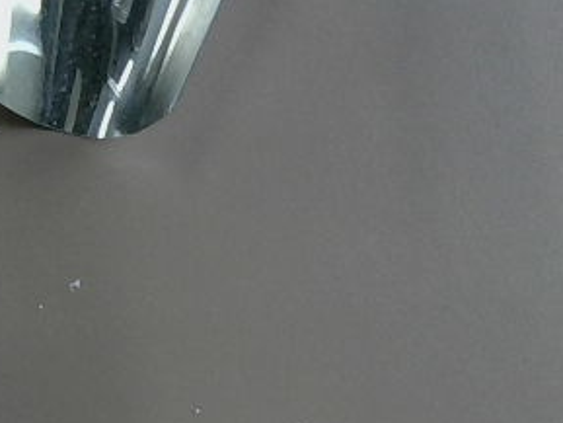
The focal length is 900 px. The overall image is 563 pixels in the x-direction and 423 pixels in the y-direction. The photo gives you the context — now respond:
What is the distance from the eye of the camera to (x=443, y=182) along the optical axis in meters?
0.281

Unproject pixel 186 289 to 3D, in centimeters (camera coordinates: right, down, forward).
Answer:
(-3.0, 2.4, 28.0)

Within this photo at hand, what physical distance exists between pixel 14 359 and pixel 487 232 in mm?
153

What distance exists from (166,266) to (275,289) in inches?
1.37

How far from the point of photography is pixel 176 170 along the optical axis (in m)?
0.280

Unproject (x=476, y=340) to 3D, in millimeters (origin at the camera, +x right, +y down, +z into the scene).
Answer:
(60, 40, 281)

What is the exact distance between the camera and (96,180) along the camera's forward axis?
0.279m

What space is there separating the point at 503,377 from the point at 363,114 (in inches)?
3.60

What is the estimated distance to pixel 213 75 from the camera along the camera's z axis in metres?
0.280

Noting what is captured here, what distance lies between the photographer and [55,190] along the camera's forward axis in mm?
279

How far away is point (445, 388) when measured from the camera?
28.0 centimetres

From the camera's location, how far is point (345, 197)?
281 millimetres

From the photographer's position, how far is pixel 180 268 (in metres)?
0.280

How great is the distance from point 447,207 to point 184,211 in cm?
8.1

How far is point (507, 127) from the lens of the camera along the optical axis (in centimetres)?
28.2

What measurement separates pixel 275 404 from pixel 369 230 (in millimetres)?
61

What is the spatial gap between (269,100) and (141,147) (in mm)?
43

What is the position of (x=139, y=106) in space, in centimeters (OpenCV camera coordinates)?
(-4.2, -3.1, 26.5)
